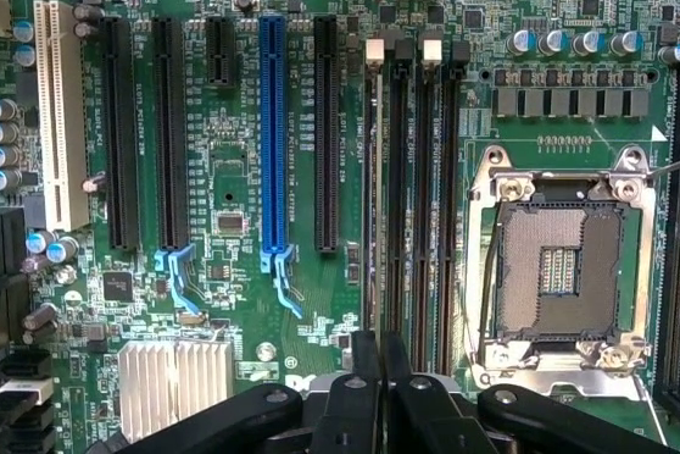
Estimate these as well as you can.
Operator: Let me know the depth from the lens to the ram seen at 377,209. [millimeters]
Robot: I'd estimate 193 mm.
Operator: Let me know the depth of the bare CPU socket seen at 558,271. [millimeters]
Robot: I'd estimate 198 mm.
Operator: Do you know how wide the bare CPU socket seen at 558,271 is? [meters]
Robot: Probably around 0.049 m.
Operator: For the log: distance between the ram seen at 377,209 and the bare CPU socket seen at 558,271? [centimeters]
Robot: The distance is about 8.1 cm.
